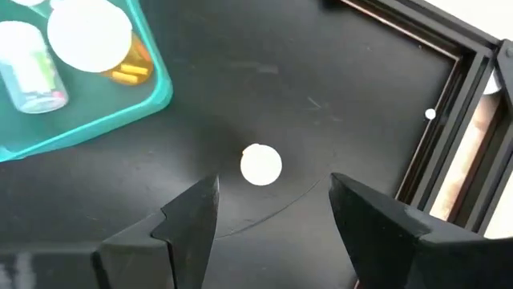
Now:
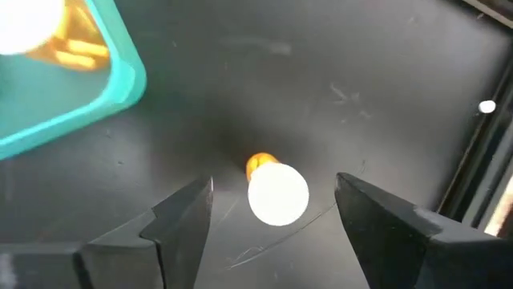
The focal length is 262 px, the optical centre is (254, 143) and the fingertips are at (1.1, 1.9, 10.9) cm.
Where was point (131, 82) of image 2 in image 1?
[166, 90]
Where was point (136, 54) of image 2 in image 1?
[167, 73]
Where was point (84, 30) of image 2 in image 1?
[132, 57]
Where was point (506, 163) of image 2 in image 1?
[445, 156]
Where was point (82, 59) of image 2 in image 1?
[128, 76]
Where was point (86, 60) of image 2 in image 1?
[131, 77]
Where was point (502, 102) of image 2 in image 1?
[442, 110]
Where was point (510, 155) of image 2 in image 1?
[447, 149]
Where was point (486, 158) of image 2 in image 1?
[430, 152]
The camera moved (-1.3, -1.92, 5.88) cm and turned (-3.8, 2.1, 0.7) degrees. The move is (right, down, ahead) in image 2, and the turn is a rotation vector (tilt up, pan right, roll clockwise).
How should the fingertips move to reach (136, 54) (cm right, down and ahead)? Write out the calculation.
In image 1: (167, 73)
Lens distortion: small
With the camera's turn undone = (167, 73) rotated by (3.8, -2.1, -0.7) degrees = (153, 54)
Shift in x = 153 - 136 = 17 px
Pixels from centre = 153 - 254 = -101 px
Depth = (focal length * move right - pixels from centre * move ahead) / shift = (262 * (-1.3) - (-101) * 5.88) / 17 = (-340.6 - (-593.88)) / 17 = 253.28 / 17 = 14.9 cm
Right of the camera = (x - centre x) * depth / focal length = (136 - 254) * 14.9 / 262 = -6.7 cm
Down from the camera = (y - centre y) * depth / focal length = (54 - 143) * 14.9 / 262 = -5.1 cm
From the fingertips = (right, down, depth) - fingertips = (-6.7, -5.1, 14.9) - (1.1, 1.9, 10.9) = (-7.8, -7.0, 4.0) cm
Would the fingertips close on that exact spot? no
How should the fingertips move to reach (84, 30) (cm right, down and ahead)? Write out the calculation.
In image 1: (132, 57)
Lens distortion: small
With the camera's turn undone = (132, 57) rotated by (3.8, -2.1, -0.7) degrees = (116, 37)
Shift in x = 116 - 84 = 32 px
Pixels from centre = 116 - 254 = -138 px
Depth = (focal length * move right - pixels from centre * move ahead) / shift = (262 * (-1.3) - (-138) * 5.88) / 32 = (-340.6 - (-811.44)) / 32 = 470.84 / 32 = 14.7 cm
Right of the camera ~ -9.7 cm
Down from the camera ~ -6.4 cm
From the fingertips = (right, down, depth) - fingertips = (-9.7, -6.4, 14.7) - (1.1, 1.9, 10.9) = (-10.8, -8.3, 3.8) cm
Would the fingertips close on that exact spot? no
